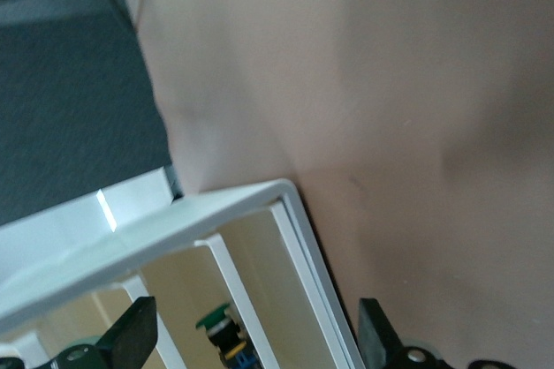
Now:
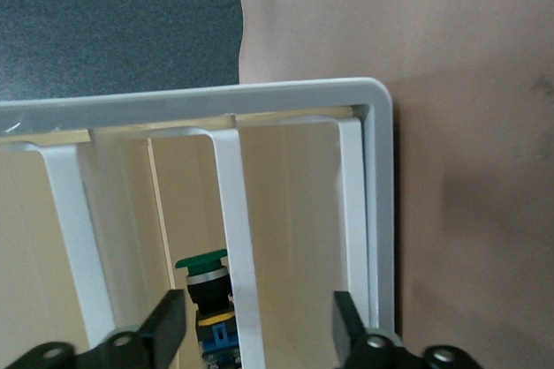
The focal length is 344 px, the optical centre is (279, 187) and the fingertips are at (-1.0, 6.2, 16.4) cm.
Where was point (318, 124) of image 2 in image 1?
[259, 212]
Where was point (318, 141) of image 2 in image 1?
[262, 222]
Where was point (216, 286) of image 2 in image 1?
[227, 330]
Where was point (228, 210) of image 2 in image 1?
[228, 279]
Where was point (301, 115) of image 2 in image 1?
[250, 212]
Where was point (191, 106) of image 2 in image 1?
[193, 230]
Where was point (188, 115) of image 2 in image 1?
[192, 236]
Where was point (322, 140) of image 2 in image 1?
[265, 221]
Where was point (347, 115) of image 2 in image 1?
[274, 202]
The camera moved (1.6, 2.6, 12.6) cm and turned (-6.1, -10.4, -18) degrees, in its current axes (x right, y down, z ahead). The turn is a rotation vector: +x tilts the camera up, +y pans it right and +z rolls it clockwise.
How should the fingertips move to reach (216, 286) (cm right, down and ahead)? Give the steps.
Match in image 1: (227, 330)
Lens distortion: small
With the camera's turn undone = (227, 330) rotated by (6.1, 10.4, 18) degrees = (256, 275)
Shift in x = 256 - 216 = 40 px
Pixels from centre = 256 - 279 = -23 px
Depth = (focal length * move right - pixels from centre * move ahead) / shift = (344 * 1.6 - (-23) * 12.6) / 40 = (550.4 - (-289.8)) / 40 = 840.2 / 40 = 21.0 cm
Right of the camera = (x - centre x) * depth / focal length = (216 - 279) * 21.0 / 344 = -3.8 cm
Down from the camera = (y - centre y) * depth / focal length = (286 - 187) * 21.0 / 344 = 6.0 cm
Offset = (right, down, depth) - fingertips = (-3.8, 6.0, 21.0) - (-1.0, 6.2, 16.4) = (-2.8, -0.2, 4.6) cm
Between the fingers? no
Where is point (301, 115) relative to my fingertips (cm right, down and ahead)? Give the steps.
Match in image 1: (250, 212)
Lens distortion: small
With the camera's turn undone = (250, 212) rotated by (6.1, 10.4, 18) degrees = (311, 175)
Shift in y = 175 - 115 = 60 px
Pixels from centre = 175 - 187 = -12 px
Depth = (focal length * move down - pixels from centre * move ahead) / shift = (344 * 2.6 - (-12) * 12.6) / 60 = (894.4 - (-151.2)) / 60 = 1045.6 / 60 = 17.4 cm
Right of the camera = (x - centre x) * depth / focal length = (301 - 279) * 17.4 / 344 = 1.1 cm
Down from the camera = (y - centre y) * depth / focal length = (115 - 187) * 17.4 / 344 = -3.6 cm
Offset = (right, down, depth) - fingertips = (1.1, -3.6, 17.4) - (-1.0, 6.2, 16.4) = (2.1, -9.8, 1.0) cm
Between the fingers? no
